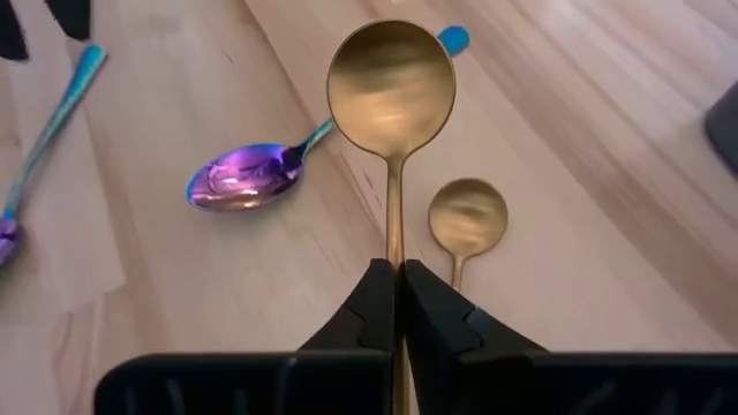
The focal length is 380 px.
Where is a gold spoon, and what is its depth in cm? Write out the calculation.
Pixel: (467, 212)
Endpoints: (431, 203), (488, 249)
Size in pixels = sqrt((488 - 431)**2 + (249 - 203)**2) = 73 px
Actual size ~ 4.0 cm
Distance = focal length * actual size / size in pixels = 380 * 4.0 / 73 = 20.8 cm
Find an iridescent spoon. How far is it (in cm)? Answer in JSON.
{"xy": [251, 173], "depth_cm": 21.3}
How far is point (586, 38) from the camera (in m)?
0.250
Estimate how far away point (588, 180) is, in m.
0.216
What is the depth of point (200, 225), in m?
0.227
